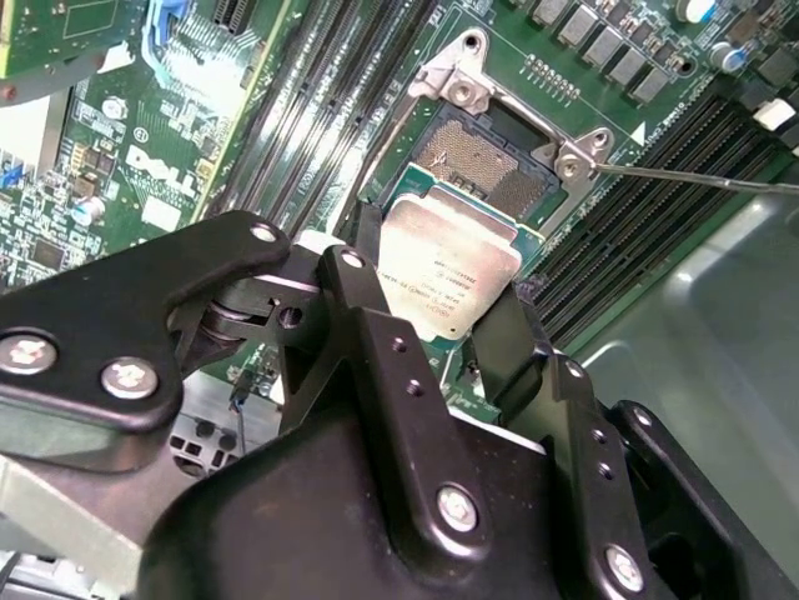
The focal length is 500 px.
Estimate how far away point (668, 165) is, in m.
0.175
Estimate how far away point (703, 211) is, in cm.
18.2
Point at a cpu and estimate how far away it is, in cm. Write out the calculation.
Location: (456, 251)
Edge pixels: (381, 225), (498, 297)
Span in pixels = sqrt((498 - 381)^2 + (297 - 225)^2) = 137 px
True span ≈ 4.2 cm
Distance = focal length * true span / span in pixels = 500 * 4.2 / 137 = 15.3 cm
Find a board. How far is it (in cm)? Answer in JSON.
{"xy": [76, 150], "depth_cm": 17.9}
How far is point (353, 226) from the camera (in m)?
0.134
